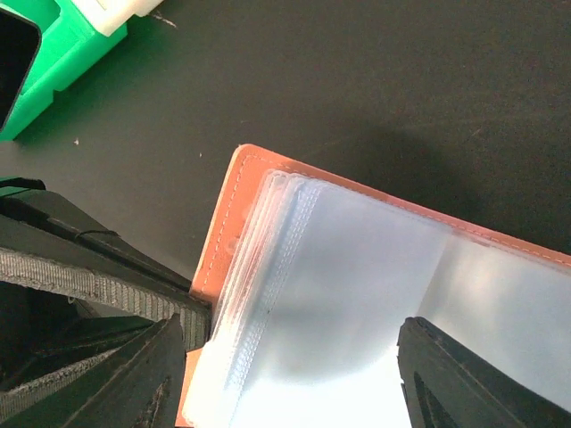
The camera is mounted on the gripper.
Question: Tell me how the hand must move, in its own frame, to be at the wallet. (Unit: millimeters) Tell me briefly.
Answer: Roughly 8 mm to the right, 11 mm up and 21 mm forward.

